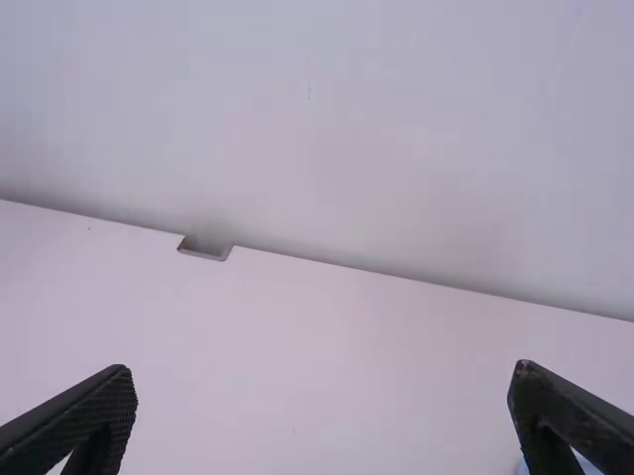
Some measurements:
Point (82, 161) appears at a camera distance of 49.2 centimetres.
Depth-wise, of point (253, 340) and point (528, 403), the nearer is point (528, 403).
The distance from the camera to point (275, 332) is 40.6 centimetres.
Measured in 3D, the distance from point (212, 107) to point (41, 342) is 29.1 centimetres.
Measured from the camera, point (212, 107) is 40.8 centimetres away.
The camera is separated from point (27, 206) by 52.4 centimetres.
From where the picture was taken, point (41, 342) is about 37.5 centimetres away.
